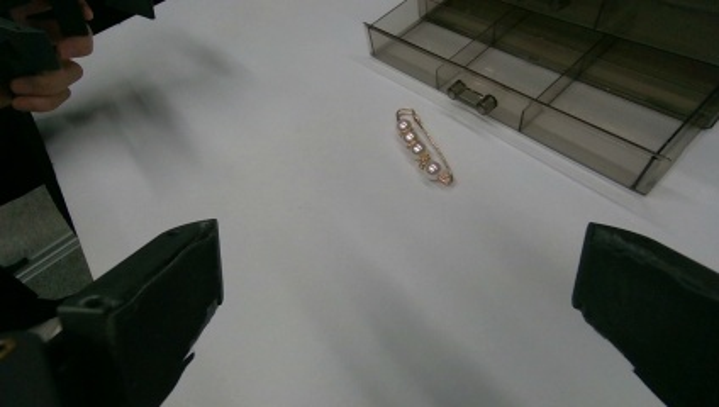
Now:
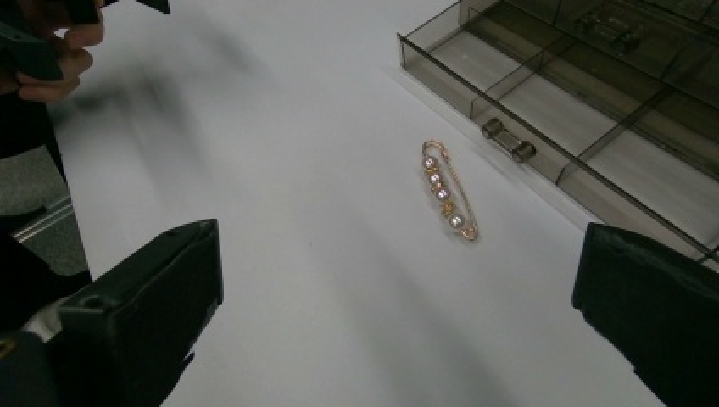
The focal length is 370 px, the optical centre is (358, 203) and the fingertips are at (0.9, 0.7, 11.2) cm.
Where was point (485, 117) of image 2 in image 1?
[450, 84]
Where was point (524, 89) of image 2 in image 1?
[482, 59]
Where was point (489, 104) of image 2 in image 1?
[452, 69]
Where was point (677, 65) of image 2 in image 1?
[606, 13]
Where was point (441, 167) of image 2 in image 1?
[415, 129]
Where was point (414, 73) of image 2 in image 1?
[384, 60]
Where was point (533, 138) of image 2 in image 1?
[493, 89]
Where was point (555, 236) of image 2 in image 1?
[524, 173]
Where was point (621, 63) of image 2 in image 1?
[560, 21]
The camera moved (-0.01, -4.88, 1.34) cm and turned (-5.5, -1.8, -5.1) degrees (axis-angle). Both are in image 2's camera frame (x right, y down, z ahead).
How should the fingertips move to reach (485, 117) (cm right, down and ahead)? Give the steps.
Same point in image 1: (450, 84)
Lens distortion: small
Without the rotation = (450, 84) rotated by (5.5, 1.8, 5.1) degrees = (478, 52)
Disparity in y = 52 - 117 = -65 px
Pixels from centre = 52 - 203 = -151 px
Depth = (focal length * move down - pixels from centre * move ahead) / disparity = (370 * (-4.88) - (-151) * 1.34) / (-65) = (-1805.6 - (-202.34)) / (-65) = -1603.26 / (-65) = 24.7 cm
Right of the camera = (x - centre x) * depth / focal length = (485 - 358) * 24.7 / 370 = 8.5 cm
Down from the camera = (y - centre y) * depth / focal length = (117 - 203) * 24.7 / 370 = -5.7 cm
From the fingertips = (right, down, depth) - fingertips = (8.5, -5.7, 24.7) - (0.9, 0.7, 11.2) = (7.6, -6.4, 13.5) cm
If I closed now, would that point be between the fingertips? no
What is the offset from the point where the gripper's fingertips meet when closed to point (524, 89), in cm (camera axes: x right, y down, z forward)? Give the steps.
Same point in image 1: (482, 59)
Lens distortion: small
Without the rotation = (482, 59) rotated by (5.5, 1.8, 5.1) degrees = (515, 27)
Disparity in y = 27 - 89 = -62 px
Pixels from centre = 27 - 203 = -176 px
Depth = (focal length * move down - pixels from centre * move ahead) / disparity = (370 * (-4.88) - (-176) * 1.34) / (-62) = (-1805.6 - (-235.84)) / (-62) = -1569.76 / (-62) = 25.3 cm
Right of the camera = (x - centre x) * depth / focal length = (524 - 358) * 25.3 / 370 = 11.4 cm
Down from the camera = (y - centre y) * depth / focal length = (89 - 203) * 25.3 / 370 = -7.8 cm
From the fingertips = (right, down, depth) - fingertips = (11.4, -7.8, 25.3) - (0.9, 0.7, 11.2) = (10.5, -8.5, 14.1) cm
If I closed now, would that point be between the fingertips? no
